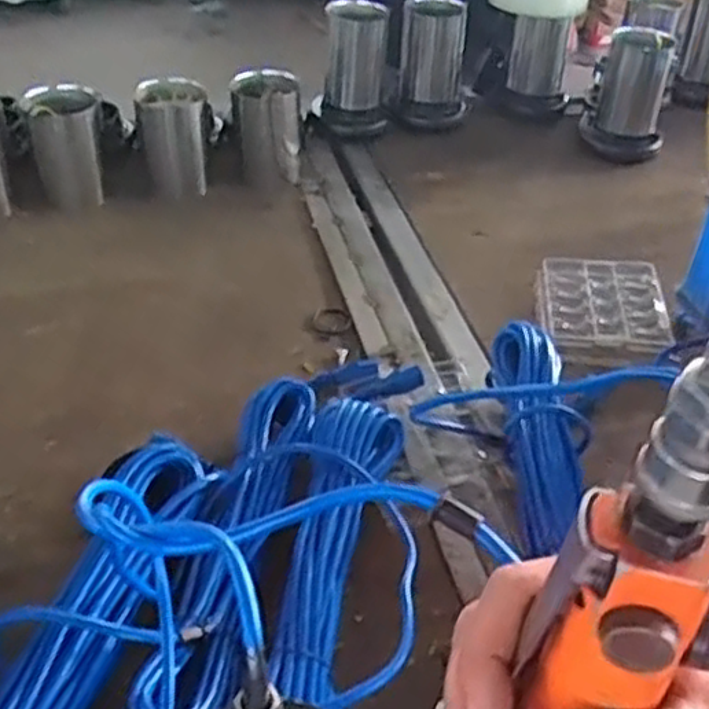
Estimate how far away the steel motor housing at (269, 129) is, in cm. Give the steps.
Opposite edges: (263, 68), (271, 189)
Real span ≈ 16.4 cm
Span in pixels = sqrt((271 - 263)^2 + (189 - 68)^2) = 121 px
Focal length ≈ 890 px
Depth = focal length * real span / span in pixels = 890 * 16.4 / 121 = 120.6 cm
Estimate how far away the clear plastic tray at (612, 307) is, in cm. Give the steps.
Opposite edges: (534, 307), (666, 307)
Real span ≈ 14.7 cm
Span in pixels = 666 - 534 = 132 px
Depth = focal length * real span / span in pixels = 890 * 14.7 / 132 = 99.1 cm
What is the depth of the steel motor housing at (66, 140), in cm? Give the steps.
Opposite edges: (59, 84), (64, 211)
Real span ≈ 16.0 cm
Span in pixels = sqrt((64 - 59)^2 + (211 - 84)^2) = 127 px
Depth = focal length * real span / span in pixels = 890 * 16.0 / 127 = 112.1 cm
